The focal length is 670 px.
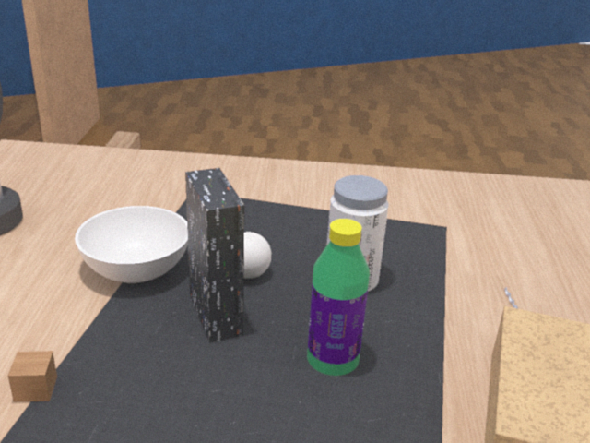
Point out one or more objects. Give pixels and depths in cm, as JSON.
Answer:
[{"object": "bottle", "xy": [338, 301], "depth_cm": 63.9}, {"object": "box", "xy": [216, 253], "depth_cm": 66.6}, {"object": "block", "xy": [32, 376], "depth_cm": 62.0}, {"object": "bowl", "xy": [133, 243], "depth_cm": 86.7}]

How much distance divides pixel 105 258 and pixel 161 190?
210mm

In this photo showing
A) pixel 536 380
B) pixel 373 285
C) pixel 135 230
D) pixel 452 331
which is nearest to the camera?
pixel 536 380

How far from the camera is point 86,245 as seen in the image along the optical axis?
0.82 metres

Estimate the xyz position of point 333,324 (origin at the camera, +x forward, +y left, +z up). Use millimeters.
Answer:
(654, -37, -101)

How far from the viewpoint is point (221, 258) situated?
672 millimetres

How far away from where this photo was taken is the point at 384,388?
0.67 m

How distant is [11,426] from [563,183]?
0.90 m

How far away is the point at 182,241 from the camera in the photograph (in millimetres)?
841

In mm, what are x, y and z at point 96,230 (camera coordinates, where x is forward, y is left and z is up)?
(842, 251, -11)

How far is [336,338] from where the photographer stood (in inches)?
26.04

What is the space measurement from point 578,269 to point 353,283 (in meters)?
0.41

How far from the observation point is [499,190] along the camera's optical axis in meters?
1.08

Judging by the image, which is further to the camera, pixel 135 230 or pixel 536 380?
pixel 135 230

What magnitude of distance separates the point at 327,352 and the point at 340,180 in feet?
0.69

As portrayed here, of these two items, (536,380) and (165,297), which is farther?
(165,297)

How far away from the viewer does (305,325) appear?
75.4 cm

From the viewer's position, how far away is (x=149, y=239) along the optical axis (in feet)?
2.85
